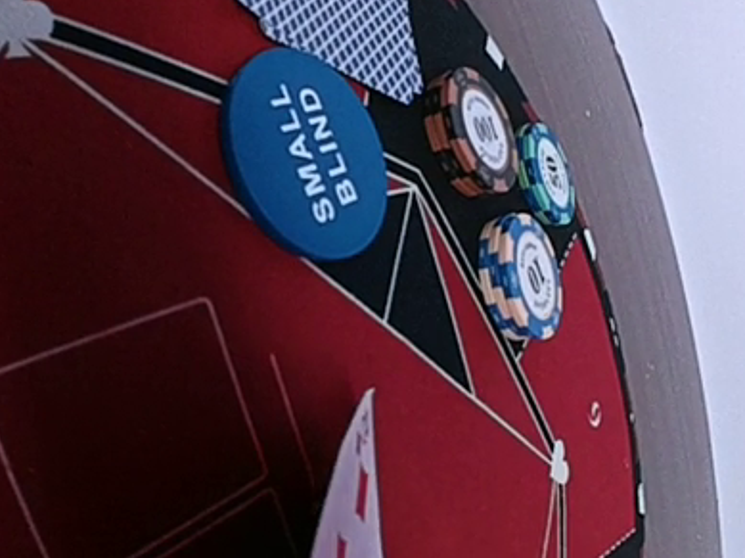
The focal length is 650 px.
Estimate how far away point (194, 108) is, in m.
0.118
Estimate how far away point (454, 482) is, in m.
0.165
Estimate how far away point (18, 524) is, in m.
0.084
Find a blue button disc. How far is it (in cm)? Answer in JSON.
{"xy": [299, 137], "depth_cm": 13.3}
